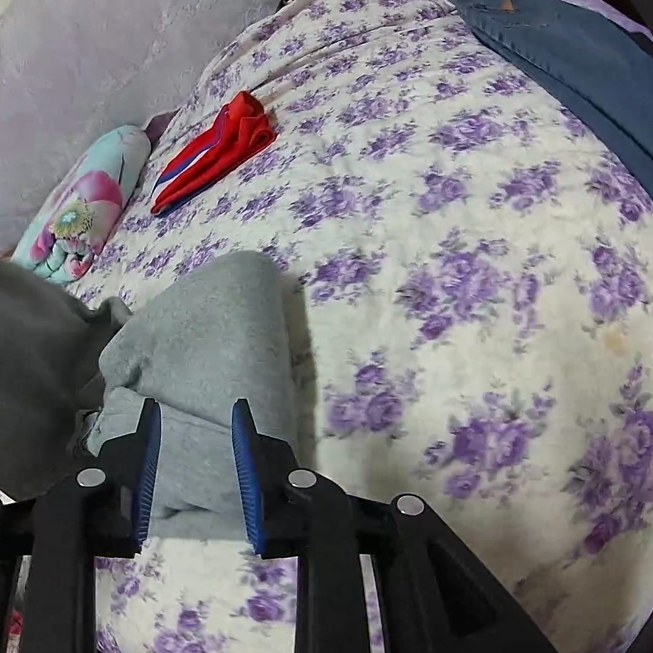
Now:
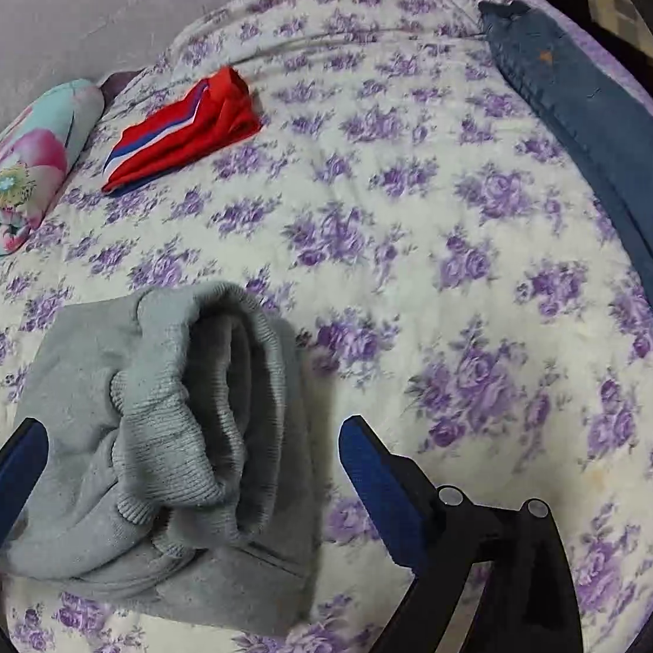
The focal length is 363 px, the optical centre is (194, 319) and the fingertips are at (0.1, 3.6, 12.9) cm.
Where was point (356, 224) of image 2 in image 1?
[348, 187]
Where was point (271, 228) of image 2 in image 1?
[280, 207]
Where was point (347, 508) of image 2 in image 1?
[345, 403]
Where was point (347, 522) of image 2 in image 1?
[345, 415]
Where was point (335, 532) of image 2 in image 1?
[334, 426]
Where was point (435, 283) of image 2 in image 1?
[415, 213]
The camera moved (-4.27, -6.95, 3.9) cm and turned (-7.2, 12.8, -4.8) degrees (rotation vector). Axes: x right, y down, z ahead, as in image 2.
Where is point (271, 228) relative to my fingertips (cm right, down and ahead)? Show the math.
Same point in image 1: (280, 207)
Lens distortion: small
With the camera's turn undone = (280, 207) rotated by (7.2, -12.8, 4.8) degrees = (210, 163)
Parallax in y = 163 - 228 = -65 px
Pixels from centre = 163 - 319 = -156 px
Depth = (focal length · move down - pixels from centre · move ahead) / parallax = (363 · (-6.95) - (-156) · 3.9) / (-65) = (-2522.85 - (-608.4)) / (-65) = -1914.45 / (-65) = 29.5 cm
Right of the camera ≈ 6.4 cm
Down from the camera ≈ -7.6 cm
Offset = (right, down, depth) - fingertips = (6.4, -7.6, 29.5) - (0.1, 3.6, 12.9) = (6.3, -11.2, 16.6) cm
Between the fingers? no
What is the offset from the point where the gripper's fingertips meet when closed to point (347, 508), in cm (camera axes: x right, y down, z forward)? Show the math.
Same point in image 1: (345, 403)
Lens distortion: too large to triangulate
Estimated depth ≈ 15.3 cm
Right of the camera ≈ 7.7 cm
Down from the camera ≈ 9.5 cm
Offset = (right, down, depth) - fingertips = (7.7, 9.5, 15.3) - (0.1, 3.6, 12.9) = (7.6, 5.9, 2.4) cm
Between the fingers? no
